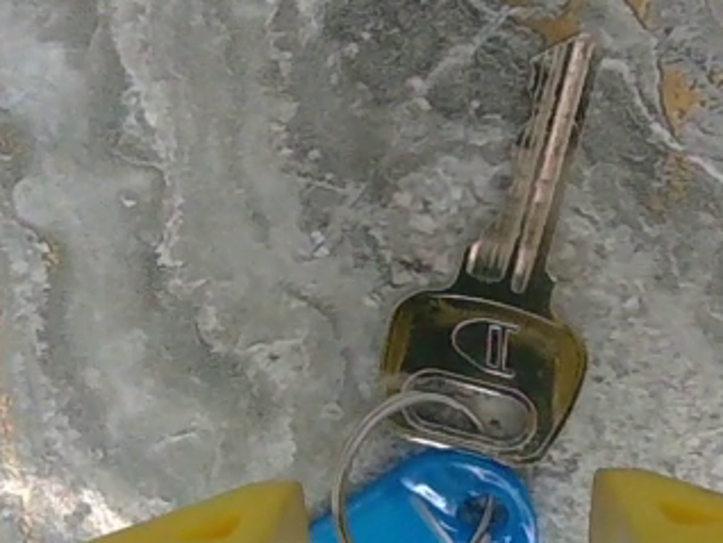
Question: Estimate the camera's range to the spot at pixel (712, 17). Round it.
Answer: Roughly 0.10 m from the viewpoint.

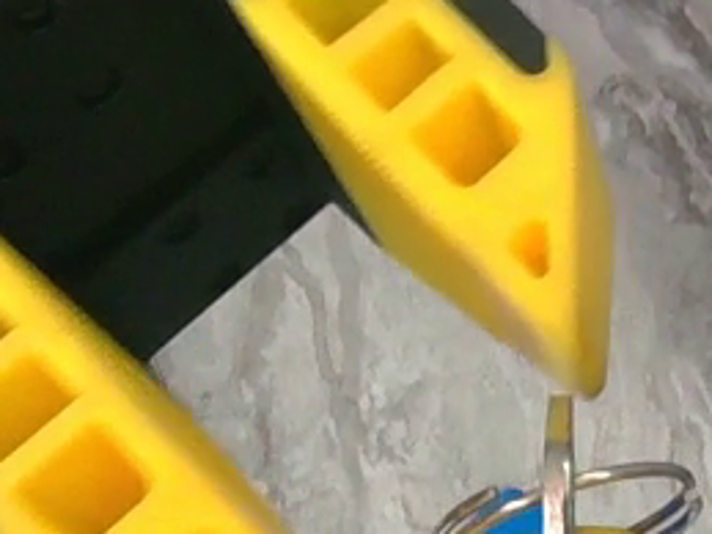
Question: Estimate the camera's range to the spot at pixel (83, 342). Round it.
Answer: Roughly 0.12 m from the viewpoint.

